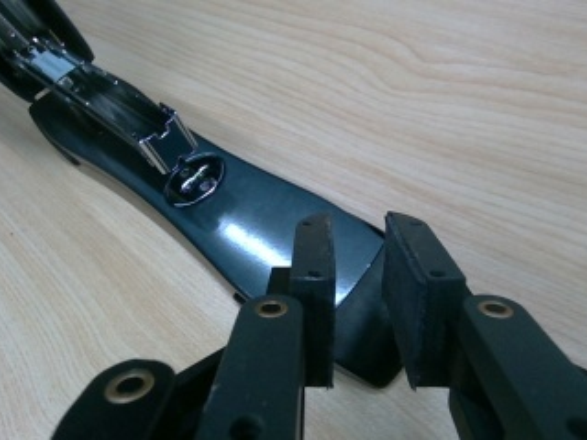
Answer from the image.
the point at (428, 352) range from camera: 73 millimeters
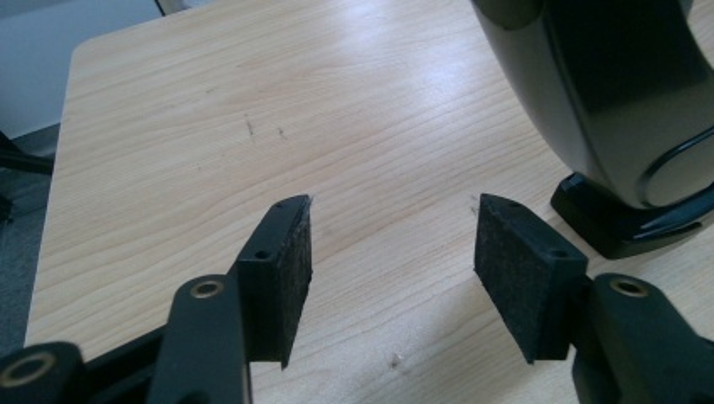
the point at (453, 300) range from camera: 176 millimeters
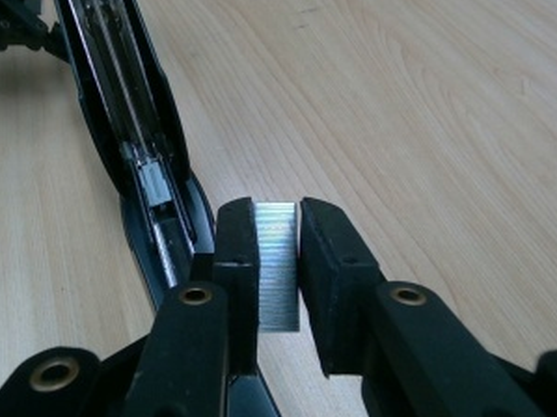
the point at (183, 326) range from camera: 61 millimeters
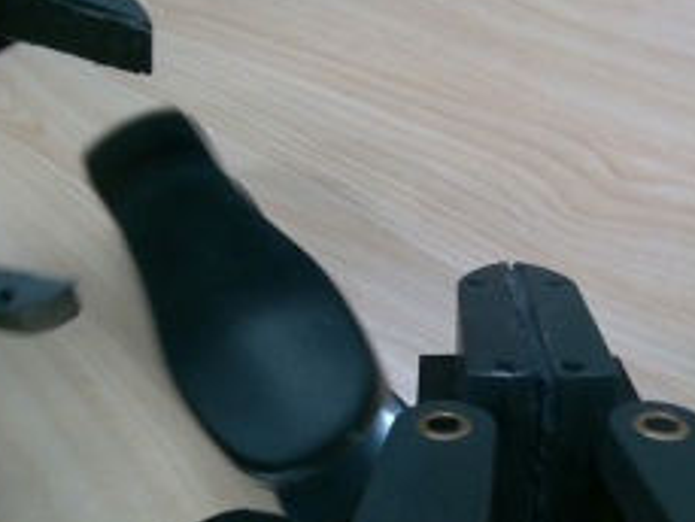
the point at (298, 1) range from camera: 446 millimeters
